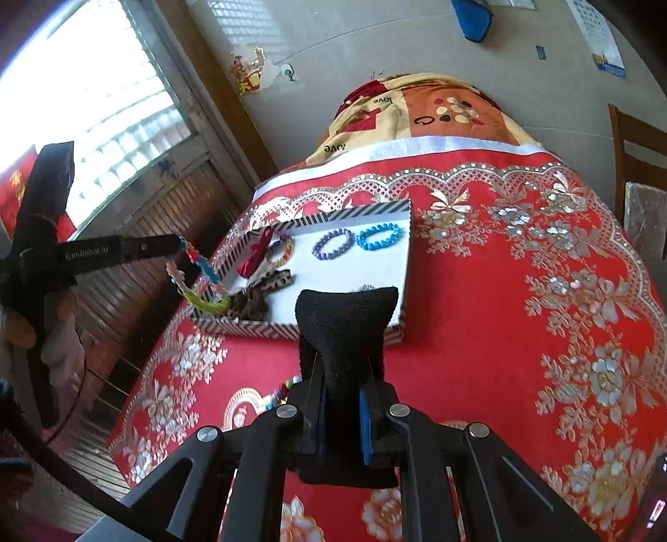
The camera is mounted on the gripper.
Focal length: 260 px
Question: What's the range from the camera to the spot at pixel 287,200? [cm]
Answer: 54.5

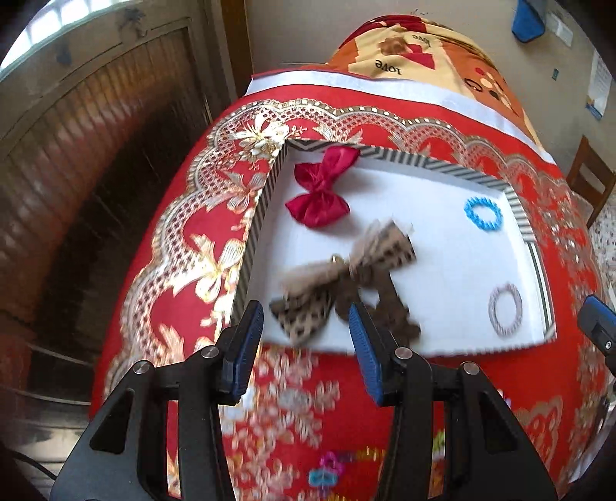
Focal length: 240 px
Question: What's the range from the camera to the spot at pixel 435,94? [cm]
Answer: 30.2

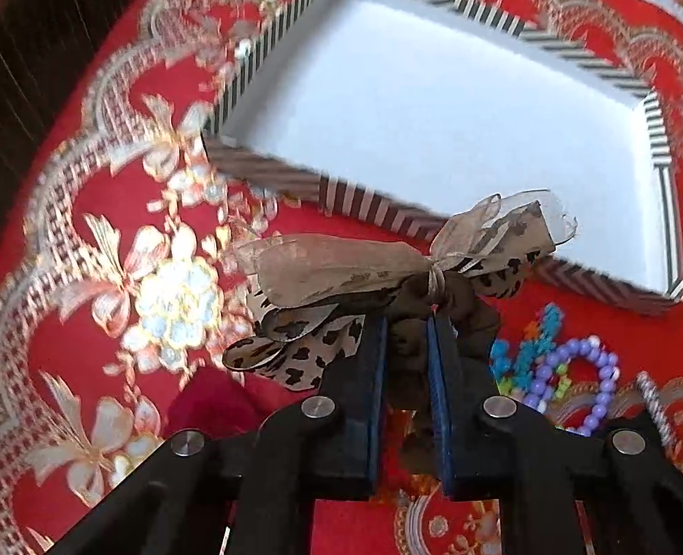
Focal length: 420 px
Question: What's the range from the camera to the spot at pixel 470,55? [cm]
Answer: 31.6

